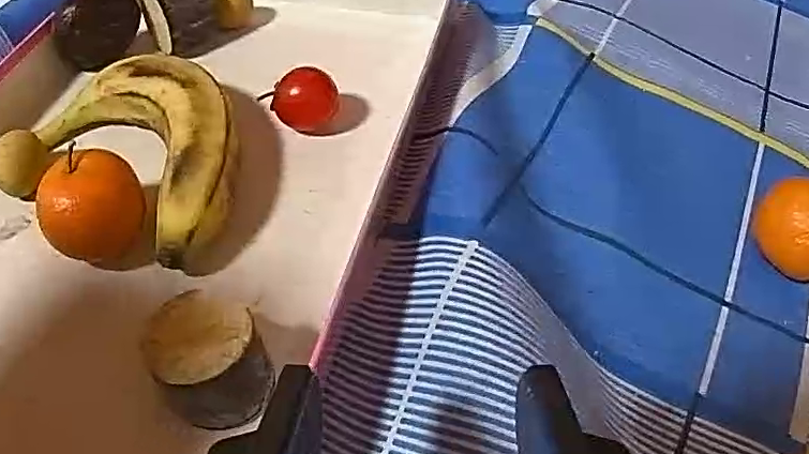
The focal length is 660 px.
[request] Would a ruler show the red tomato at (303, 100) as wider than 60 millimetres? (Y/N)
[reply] N
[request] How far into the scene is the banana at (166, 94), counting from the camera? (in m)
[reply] Its depth is about 0.240 metres.
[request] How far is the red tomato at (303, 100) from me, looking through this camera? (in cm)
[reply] It's 25.2 centimetres away.
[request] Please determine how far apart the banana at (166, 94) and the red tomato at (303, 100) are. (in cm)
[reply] I get 5.4 centimetres.
